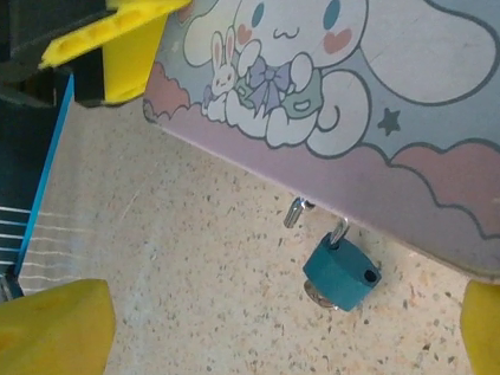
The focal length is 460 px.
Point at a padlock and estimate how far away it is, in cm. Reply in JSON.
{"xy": [342, 276], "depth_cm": 16.5}
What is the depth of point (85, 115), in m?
0.52
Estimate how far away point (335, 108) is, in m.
0.11
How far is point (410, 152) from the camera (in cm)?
9.0
